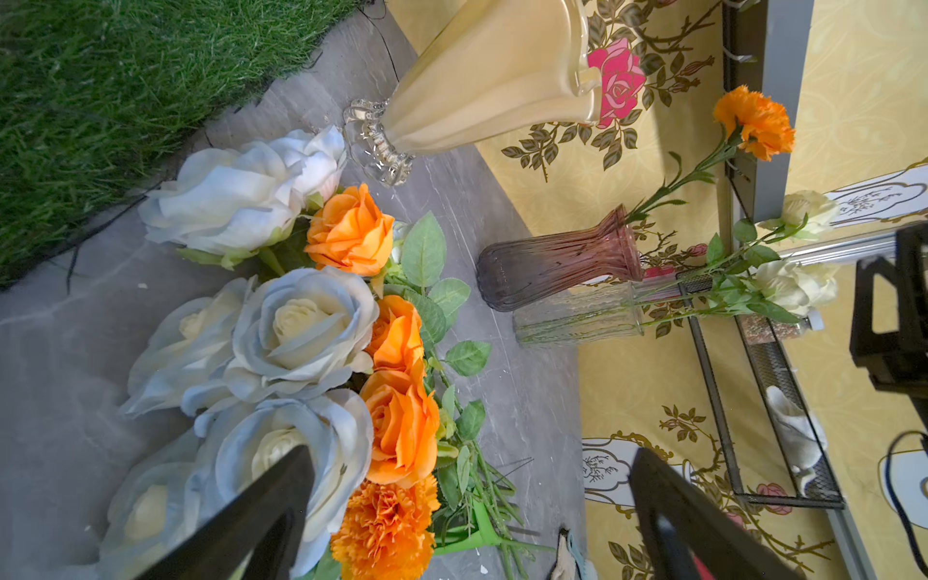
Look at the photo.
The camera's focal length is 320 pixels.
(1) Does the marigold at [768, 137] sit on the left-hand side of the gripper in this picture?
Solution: no
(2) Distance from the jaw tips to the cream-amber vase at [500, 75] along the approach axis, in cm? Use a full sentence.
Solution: Along where the gripper points, the separation between its tips and the cream-amber vase at [500, 75] is 22.5 cm.
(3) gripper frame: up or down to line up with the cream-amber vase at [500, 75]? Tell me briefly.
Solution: Move up.
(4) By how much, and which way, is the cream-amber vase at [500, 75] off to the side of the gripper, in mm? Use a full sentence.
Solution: Compared with the fingertips, the cream-amber vase at [500, 75] sits off to the side by 27 mm right.
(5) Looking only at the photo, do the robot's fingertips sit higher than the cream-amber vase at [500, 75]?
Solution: No.
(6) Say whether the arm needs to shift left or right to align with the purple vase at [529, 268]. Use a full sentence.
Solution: Relative to my fingers, the purple vase at [529, 268] is on my right.
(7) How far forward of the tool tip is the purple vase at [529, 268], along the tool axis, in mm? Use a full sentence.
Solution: To be level with the purple vase at [529, 268], the gripper must still advance 359 mm.
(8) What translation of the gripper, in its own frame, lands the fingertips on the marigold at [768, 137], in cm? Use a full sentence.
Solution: Move the gripper 27.8 cm right, 6.4 cm up and 25.8 cm forward.
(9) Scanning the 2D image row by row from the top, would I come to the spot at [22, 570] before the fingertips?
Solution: No.
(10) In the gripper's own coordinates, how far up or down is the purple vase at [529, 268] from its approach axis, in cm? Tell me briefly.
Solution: Go 10.7 cm down.
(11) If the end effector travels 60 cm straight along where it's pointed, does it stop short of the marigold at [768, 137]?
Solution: no
